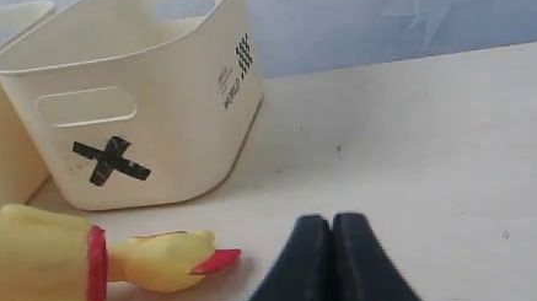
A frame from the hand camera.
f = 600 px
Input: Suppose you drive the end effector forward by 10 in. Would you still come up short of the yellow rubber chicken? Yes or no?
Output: no
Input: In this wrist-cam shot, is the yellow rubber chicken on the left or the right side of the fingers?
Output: left
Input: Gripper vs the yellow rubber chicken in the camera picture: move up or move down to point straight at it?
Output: down
